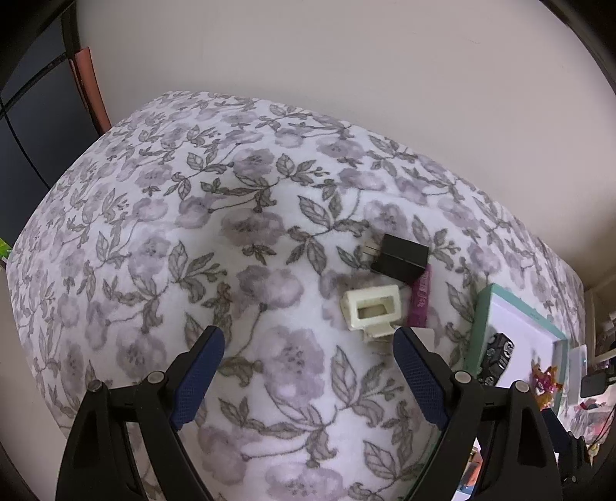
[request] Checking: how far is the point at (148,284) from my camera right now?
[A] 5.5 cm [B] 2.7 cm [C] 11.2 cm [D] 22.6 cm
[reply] D
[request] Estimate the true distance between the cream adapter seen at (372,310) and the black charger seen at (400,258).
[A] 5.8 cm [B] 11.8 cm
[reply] A
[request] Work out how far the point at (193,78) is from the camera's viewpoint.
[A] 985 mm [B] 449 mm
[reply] B
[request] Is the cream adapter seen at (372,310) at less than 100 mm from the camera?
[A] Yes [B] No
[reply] B
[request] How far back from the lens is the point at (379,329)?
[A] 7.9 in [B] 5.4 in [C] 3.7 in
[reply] A
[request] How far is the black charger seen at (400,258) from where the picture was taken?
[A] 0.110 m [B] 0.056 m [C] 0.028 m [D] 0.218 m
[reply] D
